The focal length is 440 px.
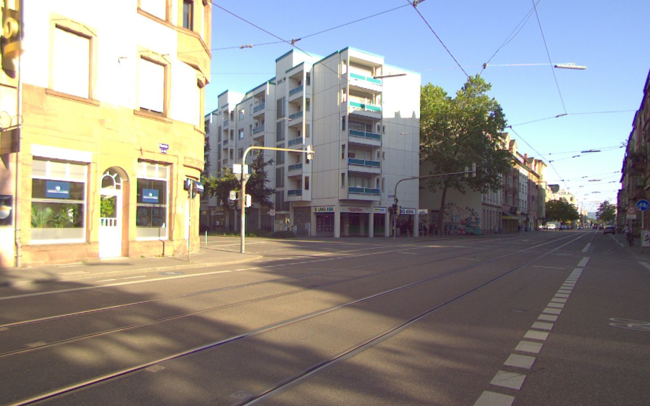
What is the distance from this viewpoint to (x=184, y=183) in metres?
17.6

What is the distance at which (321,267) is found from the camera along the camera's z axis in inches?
521

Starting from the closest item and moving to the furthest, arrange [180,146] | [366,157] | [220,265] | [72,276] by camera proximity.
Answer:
1. [72,276]
2. [220,265]
3. [180,146]
4. [366,157]

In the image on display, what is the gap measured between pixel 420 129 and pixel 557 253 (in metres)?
36.3

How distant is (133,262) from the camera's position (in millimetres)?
13008

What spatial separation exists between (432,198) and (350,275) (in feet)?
185

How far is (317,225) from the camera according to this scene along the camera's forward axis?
48571 mm

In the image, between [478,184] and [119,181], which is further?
[478,184]

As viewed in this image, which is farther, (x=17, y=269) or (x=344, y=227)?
(x=344, y=227)

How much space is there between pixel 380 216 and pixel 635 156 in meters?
28.6

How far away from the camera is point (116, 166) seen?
14.9 m

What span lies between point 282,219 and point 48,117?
33823 millimetres

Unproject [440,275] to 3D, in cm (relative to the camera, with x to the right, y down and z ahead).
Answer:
(311, 188, 1202)

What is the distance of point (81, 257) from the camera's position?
13.4 meters

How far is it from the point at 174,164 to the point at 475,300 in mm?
12583

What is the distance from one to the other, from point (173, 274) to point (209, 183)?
41.9m

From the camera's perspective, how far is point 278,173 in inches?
2109

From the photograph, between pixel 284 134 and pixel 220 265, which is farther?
pixel 284 134

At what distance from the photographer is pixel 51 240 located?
1283cm

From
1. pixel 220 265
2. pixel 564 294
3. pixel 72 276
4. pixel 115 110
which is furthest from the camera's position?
pixel 115 110

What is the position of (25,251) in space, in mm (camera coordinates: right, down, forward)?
(-8670, 1333, 12034)

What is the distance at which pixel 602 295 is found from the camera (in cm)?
900

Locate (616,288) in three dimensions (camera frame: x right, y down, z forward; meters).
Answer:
(6.33, 1.80, 9.93)
